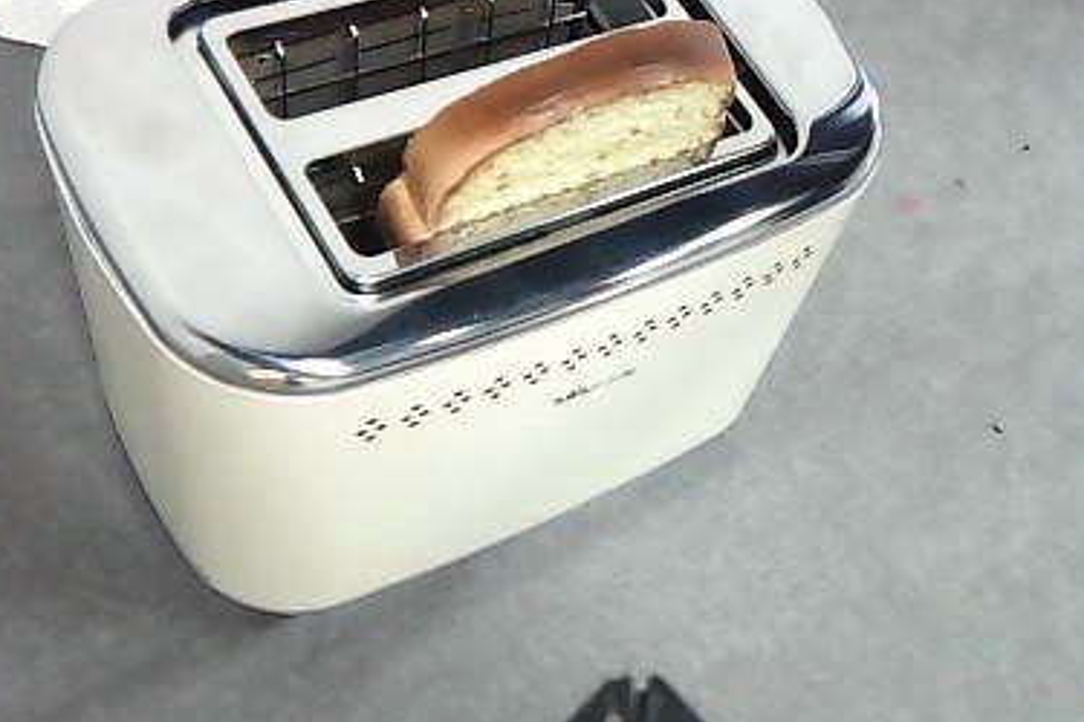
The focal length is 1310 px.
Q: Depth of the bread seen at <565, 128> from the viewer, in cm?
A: 35.0 cm from the camera.
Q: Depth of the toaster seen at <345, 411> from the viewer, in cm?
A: 35.4 cm from the camera.
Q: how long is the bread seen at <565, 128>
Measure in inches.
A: I make the bread seen at <565, 128> about 4.0 in.
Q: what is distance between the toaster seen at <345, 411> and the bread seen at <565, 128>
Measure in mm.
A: Straight line: 96 mm.
